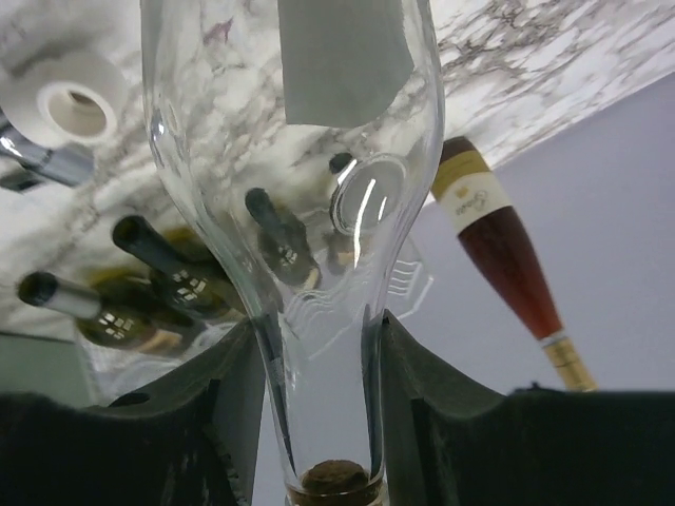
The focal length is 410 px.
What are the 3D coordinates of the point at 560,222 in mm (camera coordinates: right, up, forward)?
(341, 52, 638)

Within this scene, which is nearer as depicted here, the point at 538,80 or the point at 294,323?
the point at 294,323

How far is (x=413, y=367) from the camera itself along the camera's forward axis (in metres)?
0.085

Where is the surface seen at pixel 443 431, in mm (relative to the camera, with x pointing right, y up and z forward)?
(12, -20, 47)

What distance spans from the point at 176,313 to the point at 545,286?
0.423 meters

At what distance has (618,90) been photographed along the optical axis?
58.5cm

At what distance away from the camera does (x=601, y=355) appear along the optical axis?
58.7 centimetres

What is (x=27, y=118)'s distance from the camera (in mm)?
201

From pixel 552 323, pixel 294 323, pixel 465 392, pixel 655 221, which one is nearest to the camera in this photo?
pixel 465 392

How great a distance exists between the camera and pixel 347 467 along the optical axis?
0.390 feet

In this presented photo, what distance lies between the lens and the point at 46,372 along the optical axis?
1.617 ft

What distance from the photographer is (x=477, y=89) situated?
0.424m

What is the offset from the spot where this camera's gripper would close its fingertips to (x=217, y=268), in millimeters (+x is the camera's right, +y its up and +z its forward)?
(-125, 7, 290)

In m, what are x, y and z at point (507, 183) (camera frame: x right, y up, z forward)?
(0.272, 0.118, 0.672)

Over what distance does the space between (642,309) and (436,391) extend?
25.97 inches

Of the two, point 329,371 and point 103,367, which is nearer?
point 329,371

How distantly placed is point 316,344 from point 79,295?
342 millimetres

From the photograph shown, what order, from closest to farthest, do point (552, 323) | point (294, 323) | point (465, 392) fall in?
point (465, 392) < point (294, 323) < point (552, 323)

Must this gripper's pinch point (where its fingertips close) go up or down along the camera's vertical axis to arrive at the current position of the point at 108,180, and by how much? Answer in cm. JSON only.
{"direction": "up", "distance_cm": 7.8}

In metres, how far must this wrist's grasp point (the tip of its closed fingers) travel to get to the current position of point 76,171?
0.210

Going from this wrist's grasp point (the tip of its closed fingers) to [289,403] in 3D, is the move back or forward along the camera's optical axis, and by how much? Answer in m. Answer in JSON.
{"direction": "back", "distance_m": 0.032}

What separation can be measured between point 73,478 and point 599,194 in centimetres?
73.2

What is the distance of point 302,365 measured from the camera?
0.379 ft

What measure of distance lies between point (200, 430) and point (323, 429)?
0.196ft

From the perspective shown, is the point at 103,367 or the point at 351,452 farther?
the point at 103,367

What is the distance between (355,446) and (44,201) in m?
0.313

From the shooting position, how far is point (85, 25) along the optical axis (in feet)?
0.687
